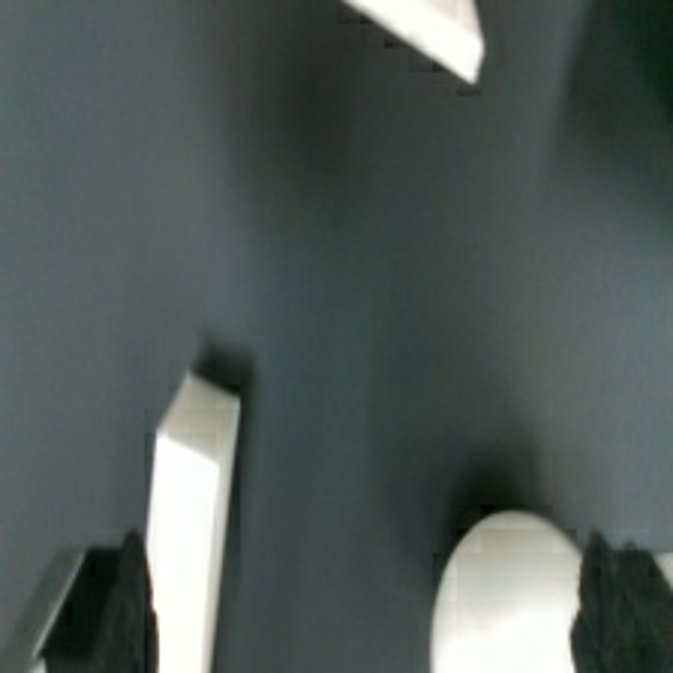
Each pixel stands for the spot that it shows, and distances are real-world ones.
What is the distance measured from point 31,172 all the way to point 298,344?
0.338ft

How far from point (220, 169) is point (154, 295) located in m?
0.038

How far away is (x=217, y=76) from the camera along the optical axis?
0.541 feet

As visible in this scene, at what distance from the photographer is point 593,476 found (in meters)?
0.185

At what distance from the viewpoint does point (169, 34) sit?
16.3cm

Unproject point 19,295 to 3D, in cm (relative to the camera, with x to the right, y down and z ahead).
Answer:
(-12.3, -0.8, 18.2)

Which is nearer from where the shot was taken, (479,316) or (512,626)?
(512,626)

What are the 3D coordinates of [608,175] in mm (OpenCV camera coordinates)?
(92, -30, 165)

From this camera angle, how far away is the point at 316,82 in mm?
164

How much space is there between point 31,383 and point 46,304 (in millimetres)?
20

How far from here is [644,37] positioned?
0.157 meters

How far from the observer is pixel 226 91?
16.6 cm

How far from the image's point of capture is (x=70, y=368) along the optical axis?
0.186 m

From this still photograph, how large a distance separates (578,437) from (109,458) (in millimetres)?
184

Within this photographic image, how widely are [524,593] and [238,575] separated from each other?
11.1cm

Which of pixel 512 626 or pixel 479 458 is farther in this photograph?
pixel 479 458

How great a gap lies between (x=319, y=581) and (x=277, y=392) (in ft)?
0.164

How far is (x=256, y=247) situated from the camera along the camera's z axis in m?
0.174

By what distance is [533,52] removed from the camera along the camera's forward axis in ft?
0.522

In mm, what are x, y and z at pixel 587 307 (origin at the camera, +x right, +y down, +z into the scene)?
(89, -5, 173)
